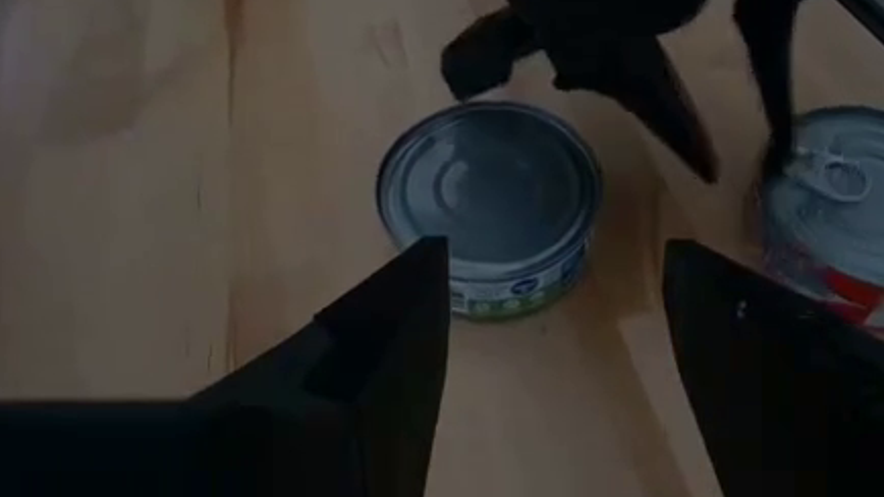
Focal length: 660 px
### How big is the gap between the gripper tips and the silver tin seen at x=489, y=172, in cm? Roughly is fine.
15 cm

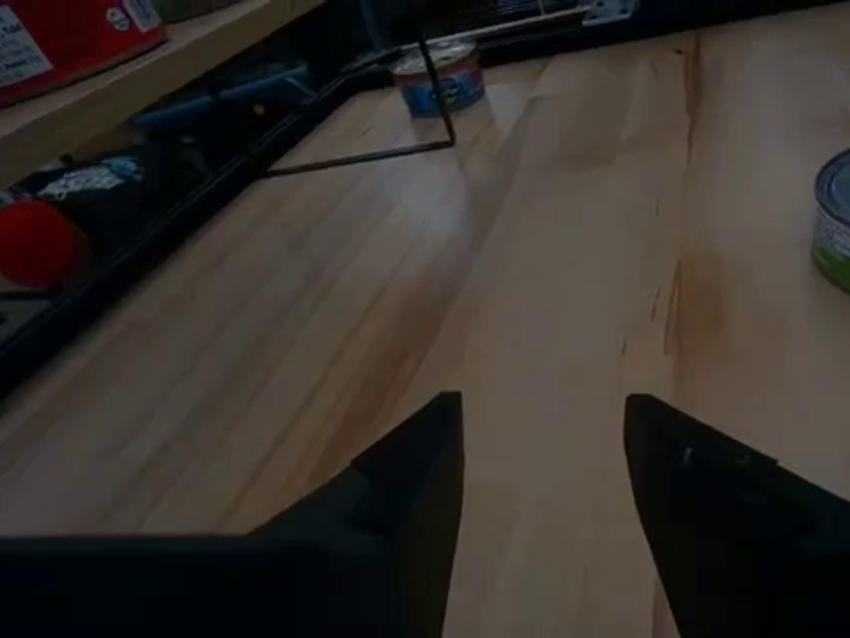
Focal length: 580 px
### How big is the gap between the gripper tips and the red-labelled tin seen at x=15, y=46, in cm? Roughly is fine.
23 cm

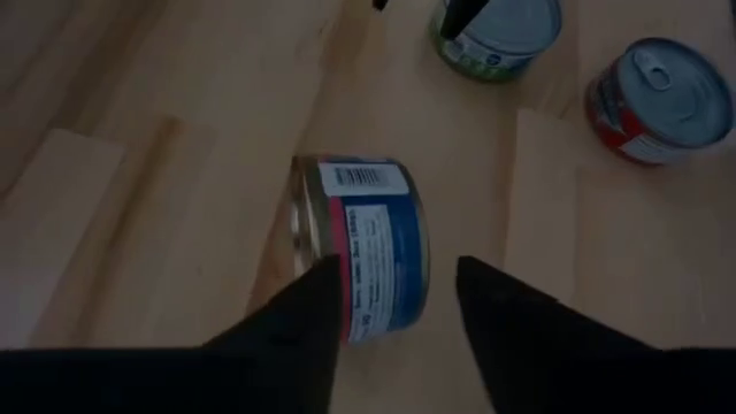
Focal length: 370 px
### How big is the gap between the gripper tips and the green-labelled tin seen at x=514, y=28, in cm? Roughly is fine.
22 cm

